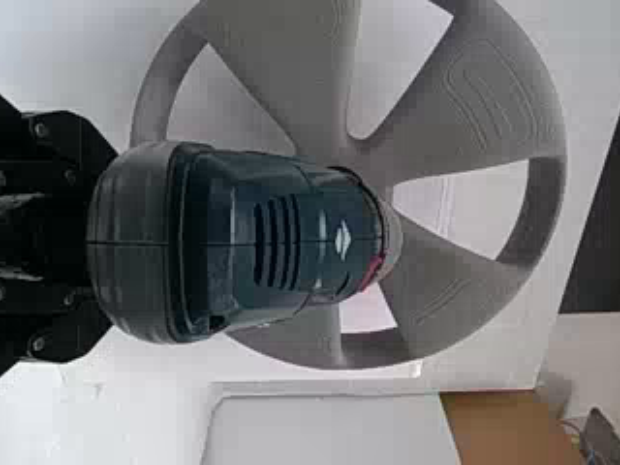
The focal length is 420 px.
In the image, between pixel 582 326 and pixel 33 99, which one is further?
pixel 582 326

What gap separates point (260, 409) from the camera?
1.209 meters

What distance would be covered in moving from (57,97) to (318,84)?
0.756 feet

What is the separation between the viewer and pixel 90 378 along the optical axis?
1.494 feet

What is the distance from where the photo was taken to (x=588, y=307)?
122.0 centimetres

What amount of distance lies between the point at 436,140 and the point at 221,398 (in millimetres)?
1178

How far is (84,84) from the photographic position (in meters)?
0.332

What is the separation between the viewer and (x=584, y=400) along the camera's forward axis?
1420 mm

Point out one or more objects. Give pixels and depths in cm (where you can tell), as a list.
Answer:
- wheel [467,95]: 23.4 cm
- drill [256,241]

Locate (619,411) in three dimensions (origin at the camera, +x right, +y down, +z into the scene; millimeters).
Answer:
(1082, 628, 1454)

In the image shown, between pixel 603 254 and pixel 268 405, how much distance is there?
1.032 meters

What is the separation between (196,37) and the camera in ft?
0.842

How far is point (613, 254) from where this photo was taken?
1144 millimetres

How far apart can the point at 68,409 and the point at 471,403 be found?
3.694 feet

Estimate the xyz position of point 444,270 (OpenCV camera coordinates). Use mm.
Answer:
(92, 26, 285)

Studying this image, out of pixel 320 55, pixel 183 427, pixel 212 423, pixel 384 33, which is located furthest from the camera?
pixel 212 423

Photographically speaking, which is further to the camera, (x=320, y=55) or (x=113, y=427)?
(x=113, y=427)

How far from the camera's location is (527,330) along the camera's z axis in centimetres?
117.5
